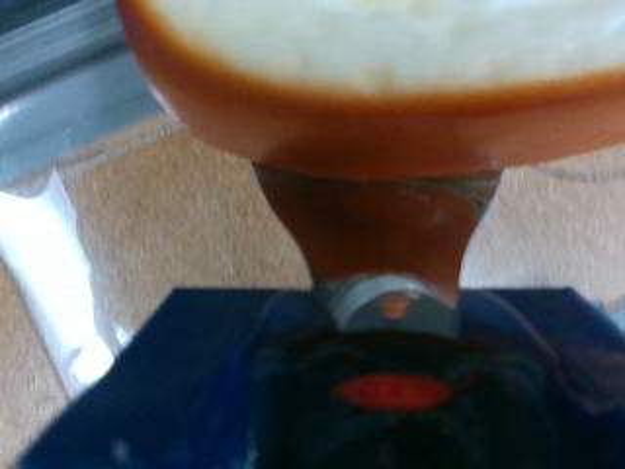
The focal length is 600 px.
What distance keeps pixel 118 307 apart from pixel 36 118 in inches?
3.80

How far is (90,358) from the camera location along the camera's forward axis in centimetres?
26.4

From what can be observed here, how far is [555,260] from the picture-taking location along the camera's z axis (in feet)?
0.93

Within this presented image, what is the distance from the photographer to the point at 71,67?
0.654 ft

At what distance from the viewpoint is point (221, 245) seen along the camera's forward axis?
0.27 metres

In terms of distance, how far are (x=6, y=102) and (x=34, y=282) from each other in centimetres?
9.5

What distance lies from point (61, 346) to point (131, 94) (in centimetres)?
12.3

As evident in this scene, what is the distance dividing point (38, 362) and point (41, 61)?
0.446ft

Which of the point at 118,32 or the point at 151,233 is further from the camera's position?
the point at 151,233

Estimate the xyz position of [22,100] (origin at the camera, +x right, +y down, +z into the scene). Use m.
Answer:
(-0.100, -0.044, 0.200)

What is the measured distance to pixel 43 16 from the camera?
18.1 cm

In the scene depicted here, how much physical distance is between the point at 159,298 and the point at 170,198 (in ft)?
0.15

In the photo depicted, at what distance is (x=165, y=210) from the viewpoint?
271 millimetres

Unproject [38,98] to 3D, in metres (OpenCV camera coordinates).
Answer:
(-0.095, -0.045, 0.201)

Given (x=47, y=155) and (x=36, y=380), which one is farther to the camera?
(x=36, y=380)

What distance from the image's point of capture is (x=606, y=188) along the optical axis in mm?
287

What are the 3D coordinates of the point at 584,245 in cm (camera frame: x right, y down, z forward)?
(12.4, 0.6, 28.4)

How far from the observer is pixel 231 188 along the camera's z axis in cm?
27.4

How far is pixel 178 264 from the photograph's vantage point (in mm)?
270

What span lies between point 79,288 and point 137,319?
0.03 meters

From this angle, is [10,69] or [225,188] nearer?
[10,69]
